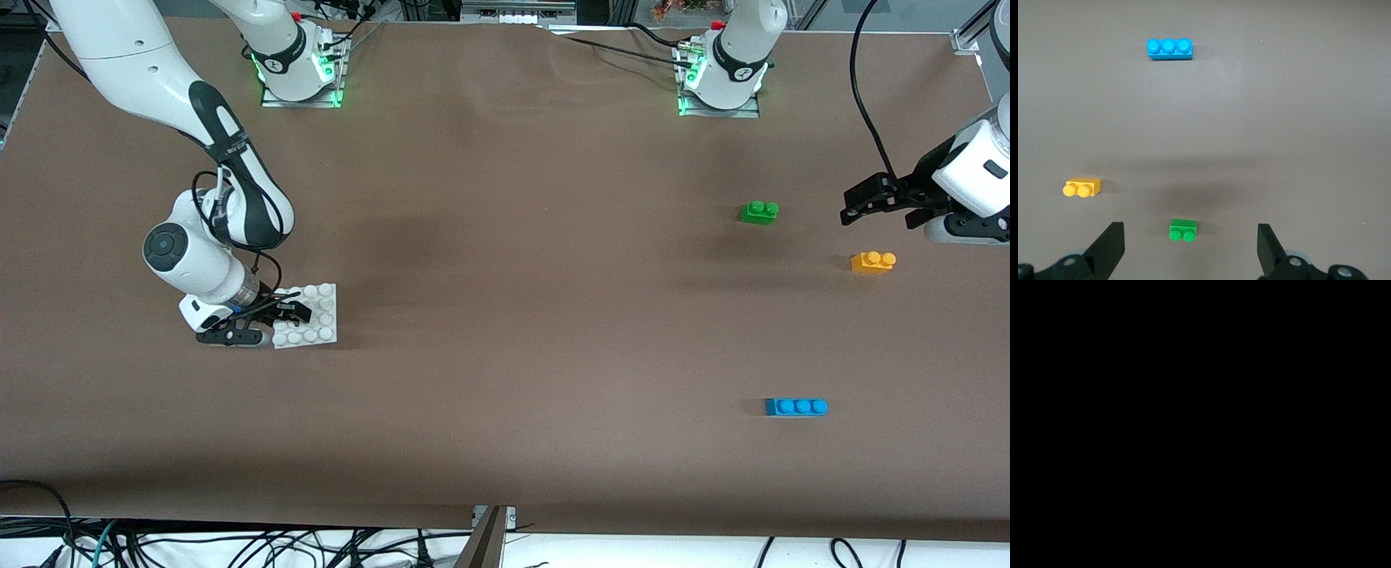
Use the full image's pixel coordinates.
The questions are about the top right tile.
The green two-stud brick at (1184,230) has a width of 6.4 cm.
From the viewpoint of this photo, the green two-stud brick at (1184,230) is 52.8 cm away.
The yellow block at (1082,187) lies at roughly 49.4 cm from the camera.
